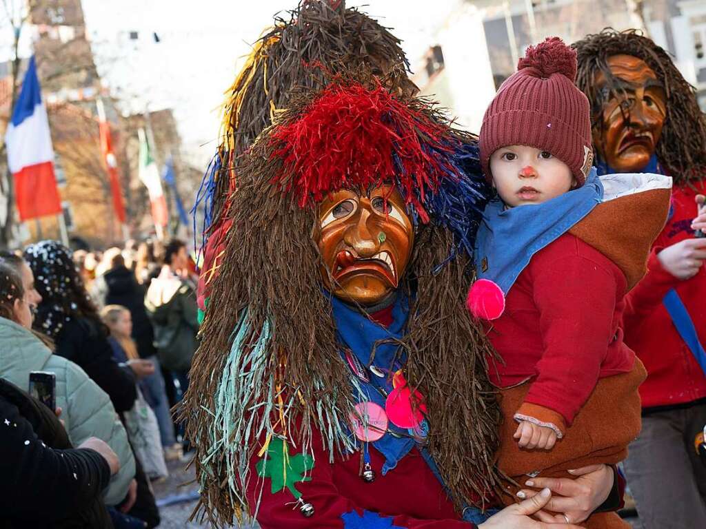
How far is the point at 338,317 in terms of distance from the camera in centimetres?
213

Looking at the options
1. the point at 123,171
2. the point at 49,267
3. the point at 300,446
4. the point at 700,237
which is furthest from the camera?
the point at 123,171

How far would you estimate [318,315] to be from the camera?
6.68 feet

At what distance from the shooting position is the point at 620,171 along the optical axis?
316 centimetres

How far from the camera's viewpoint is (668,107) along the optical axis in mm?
3324

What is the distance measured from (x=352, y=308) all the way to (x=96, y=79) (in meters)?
18.9

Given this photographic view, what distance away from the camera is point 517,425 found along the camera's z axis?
2.10m

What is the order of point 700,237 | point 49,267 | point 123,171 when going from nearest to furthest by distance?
1. point 700,237
2. point 49,267
3. point 123,171

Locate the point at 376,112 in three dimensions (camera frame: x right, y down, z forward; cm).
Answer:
(5, -35, 202)

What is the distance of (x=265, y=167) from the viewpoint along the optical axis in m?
2.05

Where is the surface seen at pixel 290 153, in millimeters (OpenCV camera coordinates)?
(-145, -258, 2025)

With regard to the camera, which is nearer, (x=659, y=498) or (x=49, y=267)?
(x=659, y=498)

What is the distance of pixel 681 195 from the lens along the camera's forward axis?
3242mm

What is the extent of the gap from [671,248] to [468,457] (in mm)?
1325

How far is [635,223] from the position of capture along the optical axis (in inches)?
85.2

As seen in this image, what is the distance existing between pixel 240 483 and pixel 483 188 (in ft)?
3.27

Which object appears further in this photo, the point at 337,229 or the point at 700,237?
the point at 700,237

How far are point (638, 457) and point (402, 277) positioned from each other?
4.84ft

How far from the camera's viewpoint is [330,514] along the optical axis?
190 cm

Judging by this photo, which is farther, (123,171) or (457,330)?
(123,171)

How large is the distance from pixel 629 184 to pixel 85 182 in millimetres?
38556

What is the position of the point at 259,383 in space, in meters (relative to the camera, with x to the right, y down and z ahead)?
(-0.21, 0.27, 1.99)

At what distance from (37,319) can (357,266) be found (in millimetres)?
3309
